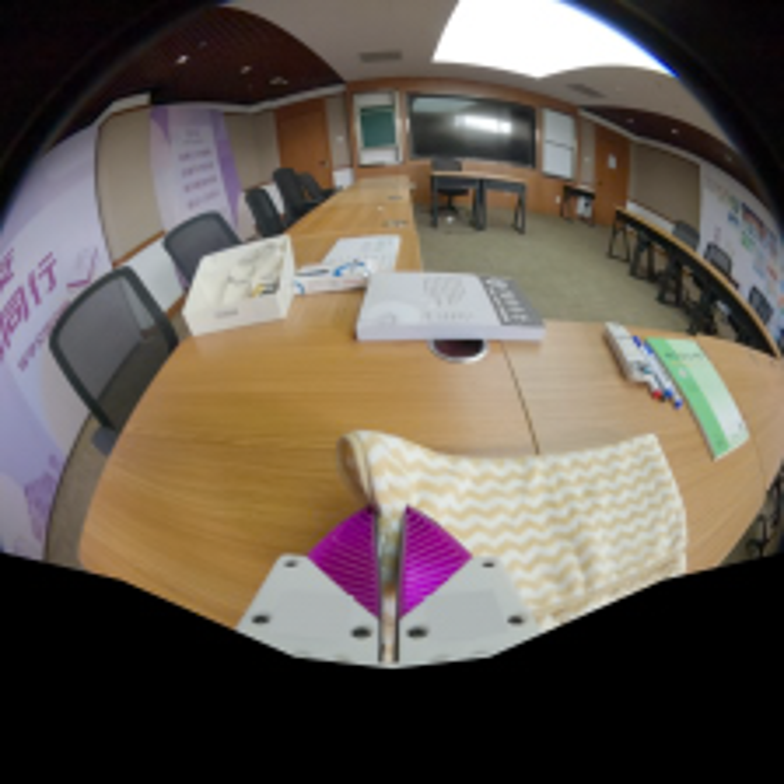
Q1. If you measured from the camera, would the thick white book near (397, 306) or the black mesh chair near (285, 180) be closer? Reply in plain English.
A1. The thick white book is closer.

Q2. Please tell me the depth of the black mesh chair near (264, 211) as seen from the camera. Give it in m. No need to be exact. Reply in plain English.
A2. Maybe 1.51 metres.

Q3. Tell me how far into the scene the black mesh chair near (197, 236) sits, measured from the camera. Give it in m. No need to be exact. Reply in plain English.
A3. Its depth is about 1.07 metres.

